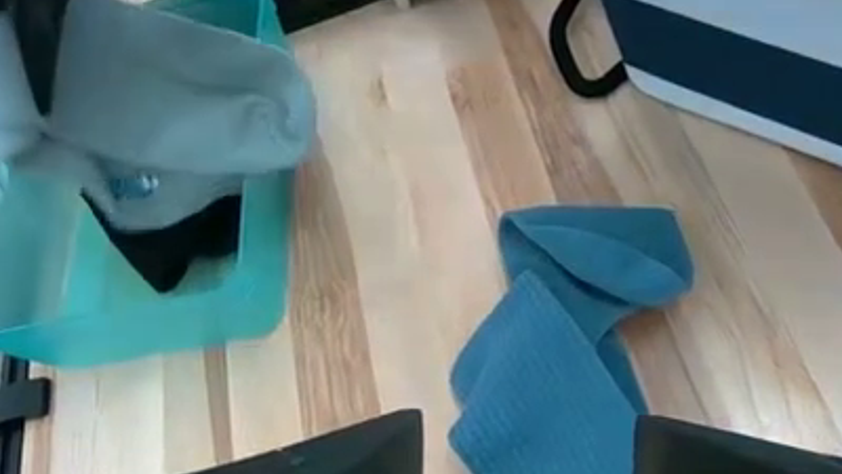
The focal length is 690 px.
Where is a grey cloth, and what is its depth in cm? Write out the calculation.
Pixel: (179, 114)
Opposite edges: (95, 205), (159, 11)
Apparent size = √((159 − 95)² + (205 − 11)²) = 204 px
Actual size ≈ 11.5 cm
Distance = focal length × actual size ÷ apparent size = 690 × 11.5 ÷ 204 = 38.9 cm
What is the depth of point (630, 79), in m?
0.426
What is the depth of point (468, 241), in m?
0.415
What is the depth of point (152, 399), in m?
0.419
